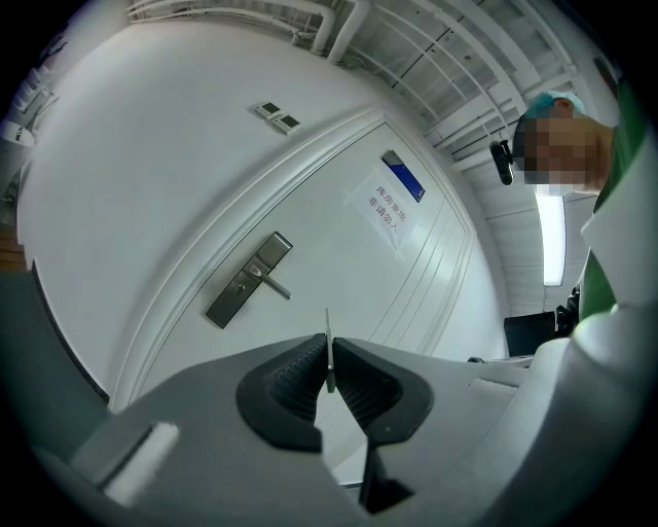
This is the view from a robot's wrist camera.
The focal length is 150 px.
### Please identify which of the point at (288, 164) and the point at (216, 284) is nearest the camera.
the point at (216, 284)

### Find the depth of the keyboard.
no keyboard in this image

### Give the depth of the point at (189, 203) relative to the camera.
11.1in

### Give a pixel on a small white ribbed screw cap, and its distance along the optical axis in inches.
small white ribbed screw cap not visible

